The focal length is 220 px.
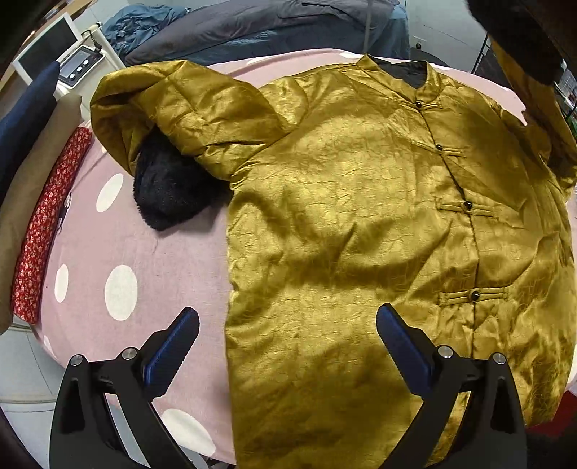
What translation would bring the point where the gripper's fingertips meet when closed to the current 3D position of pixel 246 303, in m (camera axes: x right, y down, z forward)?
(-0.033, 0.014, 0.041)

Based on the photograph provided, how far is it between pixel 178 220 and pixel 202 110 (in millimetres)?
123

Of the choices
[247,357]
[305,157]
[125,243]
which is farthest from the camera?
[125,243]

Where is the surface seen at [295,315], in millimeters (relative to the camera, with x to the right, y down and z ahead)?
(7, 59, 175)

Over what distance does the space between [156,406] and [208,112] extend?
316mm

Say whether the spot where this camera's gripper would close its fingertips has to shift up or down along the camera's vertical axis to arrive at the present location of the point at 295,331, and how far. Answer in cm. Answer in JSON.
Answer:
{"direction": "down", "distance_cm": 3.7}

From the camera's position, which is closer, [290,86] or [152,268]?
[152,268]

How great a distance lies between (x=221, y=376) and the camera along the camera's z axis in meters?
0.176

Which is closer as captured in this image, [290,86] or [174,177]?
[174,177]

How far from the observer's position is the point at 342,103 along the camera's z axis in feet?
0.745

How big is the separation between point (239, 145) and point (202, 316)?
0.547ft

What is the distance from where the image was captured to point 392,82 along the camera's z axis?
242mm

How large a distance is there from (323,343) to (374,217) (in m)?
0.114

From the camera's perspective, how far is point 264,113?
0.197 m

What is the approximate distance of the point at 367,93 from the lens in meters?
0.237

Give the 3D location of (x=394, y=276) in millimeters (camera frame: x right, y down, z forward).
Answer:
(94, 29, 176)

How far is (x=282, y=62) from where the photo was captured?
1.082 ft

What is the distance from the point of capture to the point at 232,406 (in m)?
0.146

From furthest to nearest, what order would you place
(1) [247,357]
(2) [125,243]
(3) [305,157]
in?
(2) [125,243]
(3) [305,157]
(1) [247,357]

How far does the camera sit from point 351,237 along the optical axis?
0.178m

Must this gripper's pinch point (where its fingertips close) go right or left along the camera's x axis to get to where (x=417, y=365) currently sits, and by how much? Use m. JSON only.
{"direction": "right", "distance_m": 0.050}

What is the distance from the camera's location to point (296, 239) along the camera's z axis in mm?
183

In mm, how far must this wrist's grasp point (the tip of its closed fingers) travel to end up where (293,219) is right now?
76

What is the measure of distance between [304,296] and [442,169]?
205mm

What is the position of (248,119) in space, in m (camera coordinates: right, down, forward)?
(-0.037, -0.119, 0.186)

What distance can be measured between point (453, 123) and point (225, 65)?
18.04 inches
